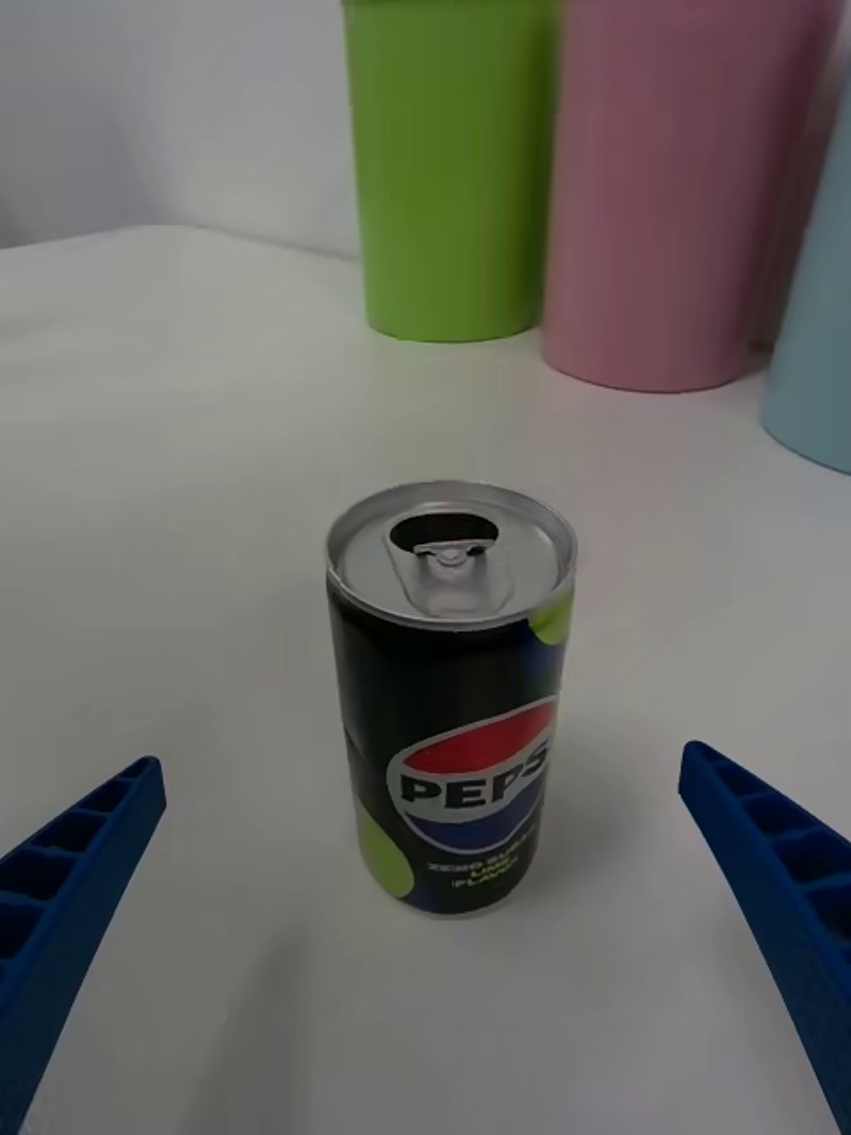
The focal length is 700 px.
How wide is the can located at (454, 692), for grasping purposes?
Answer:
I'd put it at 0.048 metres.
